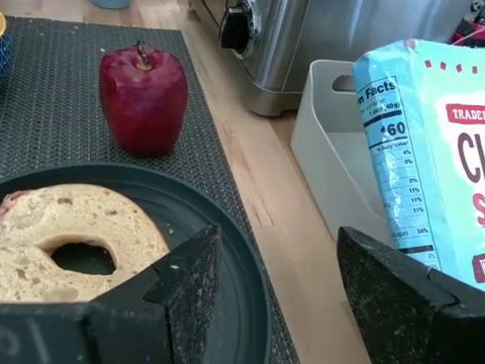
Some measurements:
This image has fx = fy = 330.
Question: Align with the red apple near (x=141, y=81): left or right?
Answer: Left

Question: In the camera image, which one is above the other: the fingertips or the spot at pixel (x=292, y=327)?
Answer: The fingertips

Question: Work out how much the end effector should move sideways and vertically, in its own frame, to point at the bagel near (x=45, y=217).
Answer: Left 12.8 centimetres / down 2.8 centimetres

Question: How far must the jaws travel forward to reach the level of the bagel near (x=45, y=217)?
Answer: 7.1 centimetres

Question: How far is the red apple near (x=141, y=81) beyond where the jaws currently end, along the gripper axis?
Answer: 13.2 centimetres

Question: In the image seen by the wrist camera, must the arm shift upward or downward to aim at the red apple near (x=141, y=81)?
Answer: Up

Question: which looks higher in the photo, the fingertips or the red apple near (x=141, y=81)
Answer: The red apple near (x=141, y=81)

